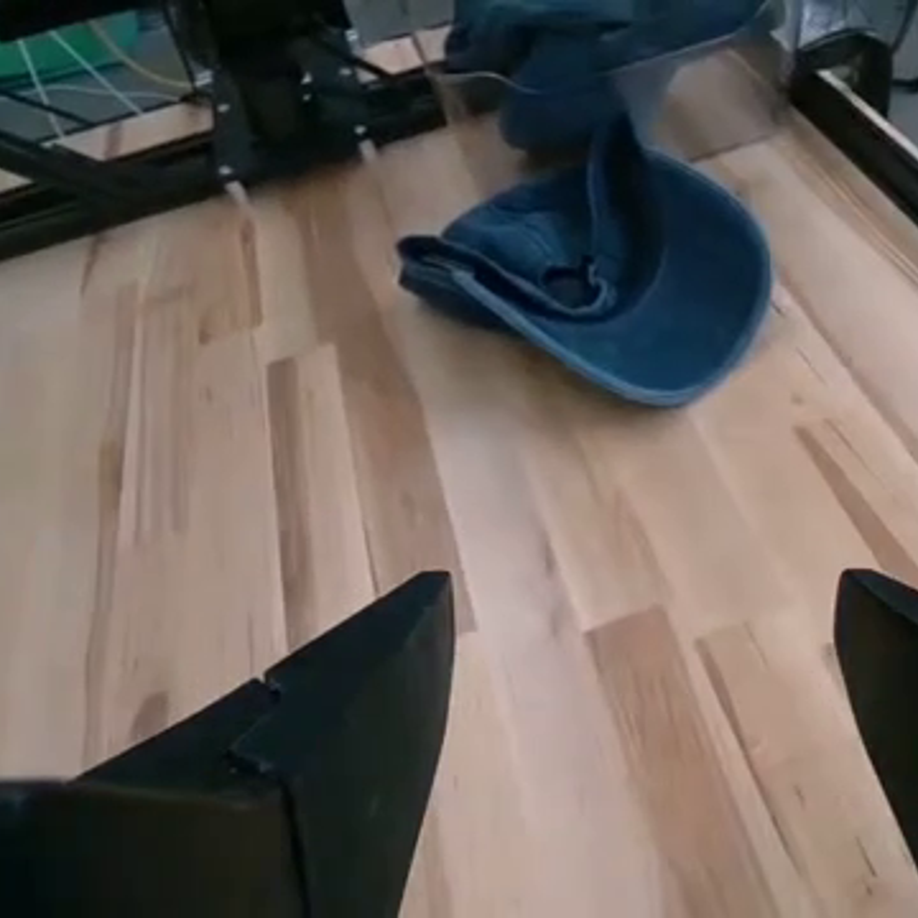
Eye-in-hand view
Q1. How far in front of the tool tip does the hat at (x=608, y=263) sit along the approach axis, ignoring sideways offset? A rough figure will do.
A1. 41 centimeters.

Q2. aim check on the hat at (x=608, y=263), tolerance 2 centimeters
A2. Yes.

